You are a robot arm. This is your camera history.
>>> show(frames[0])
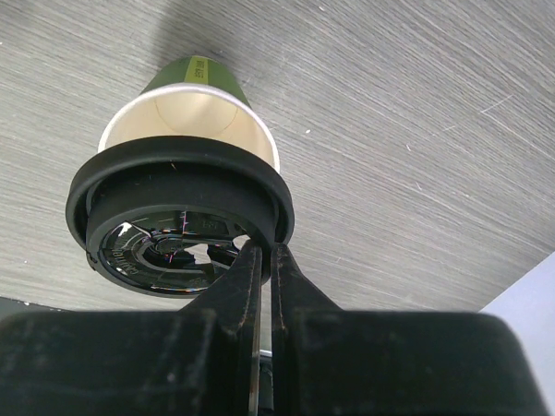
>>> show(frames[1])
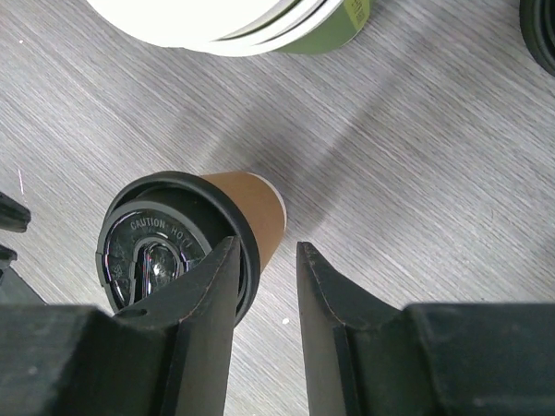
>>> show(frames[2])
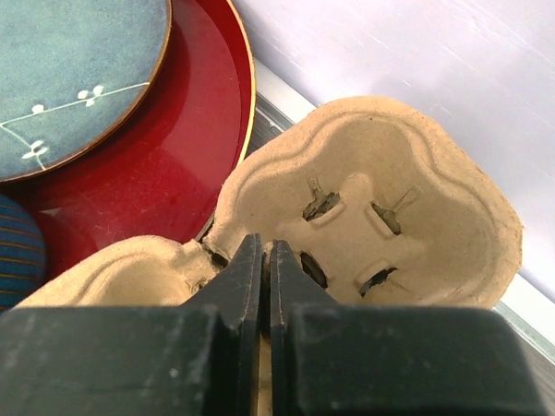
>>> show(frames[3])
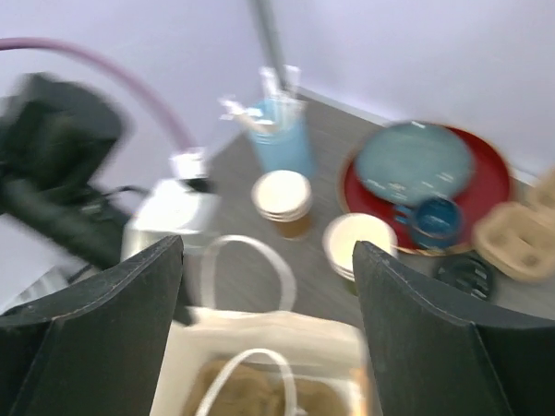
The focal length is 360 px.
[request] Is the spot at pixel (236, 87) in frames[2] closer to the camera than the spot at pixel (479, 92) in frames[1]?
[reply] No.
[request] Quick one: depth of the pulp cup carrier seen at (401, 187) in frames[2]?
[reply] 0.147 m.
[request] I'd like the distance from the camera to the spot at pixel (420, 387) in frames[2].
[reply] 0.030 m.
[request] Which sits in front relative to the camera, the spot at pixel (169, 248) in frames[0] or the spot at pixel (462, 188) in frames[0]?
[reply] The spot at pixel (169, 248) in frames[0].
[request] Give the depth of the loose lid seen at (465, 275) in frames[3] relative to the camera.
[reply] 0.527 m.
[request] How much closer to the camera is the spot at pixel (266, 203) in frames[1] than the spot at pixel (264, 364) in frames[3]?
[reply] 0.268 m.
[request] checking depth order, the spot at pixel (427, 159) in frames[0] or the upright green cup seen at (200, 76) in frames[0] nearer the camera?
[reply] The upright green cup seen at (200, 76) in frames[0].
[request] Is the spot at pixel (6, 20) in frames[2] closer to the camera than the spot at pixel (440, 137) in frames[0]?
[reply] Yes.
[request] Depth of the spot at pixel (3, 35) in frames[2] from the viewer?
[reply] 0.236 m.
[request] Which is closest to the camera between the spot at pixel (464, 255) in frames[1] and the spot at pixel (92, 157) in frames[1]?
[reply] The spot at pixel (464, 255) in frames[1].
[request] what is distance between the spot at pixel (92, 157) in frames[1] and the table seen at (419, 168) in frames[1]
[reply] 0.254 m.
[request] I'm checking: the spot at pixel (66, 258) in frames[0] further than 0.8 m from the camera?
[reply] No.
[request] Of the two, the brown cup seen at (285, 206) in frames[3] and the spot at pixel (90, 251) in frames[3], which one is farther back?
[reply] The brown cup seen at (285, 206) in frames[3].
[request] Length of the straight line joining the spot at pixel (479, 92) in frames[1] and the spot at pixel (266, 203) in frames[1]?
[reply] 0.132 m.
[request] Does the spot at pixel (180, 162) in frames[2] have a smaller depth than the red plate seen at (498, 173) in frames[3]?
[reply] Yes.
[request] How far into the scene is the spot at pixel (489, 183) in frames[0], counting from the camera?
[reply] 0.367 m.
